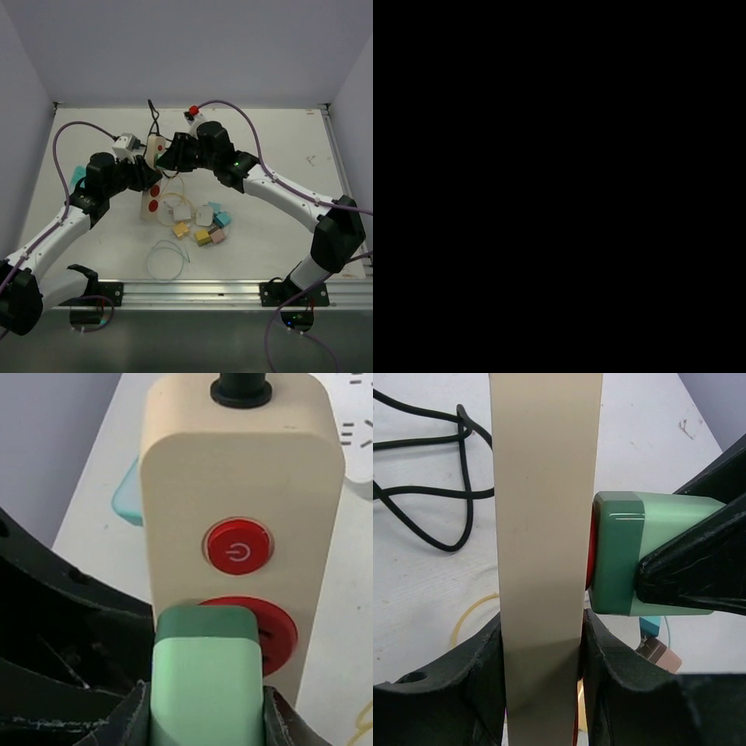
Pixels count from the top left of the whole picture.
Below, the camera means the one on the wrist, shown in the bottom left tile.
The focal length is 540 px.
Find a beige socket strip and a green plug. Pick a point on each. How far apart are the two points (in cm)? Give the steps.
Beige socket strip: pixel (238, 477), depth ≈ 11.5 cm
Green plug: pixel (204, 696), depth ≈ 12.3 cm
Offset in the image plane ≈ 4.8 cm
Depth offset = 12.3 - 11.5 = 0.8 cm
Total distance = sqrt(offset in the image plane^2 + depth offset^2) = sqrt(4.8^2 + 0.8^2) = 4.9 cm
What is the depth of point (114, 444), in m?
0.57
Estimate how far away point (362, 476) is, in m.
0.35
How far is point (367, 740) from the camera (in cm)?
36.1
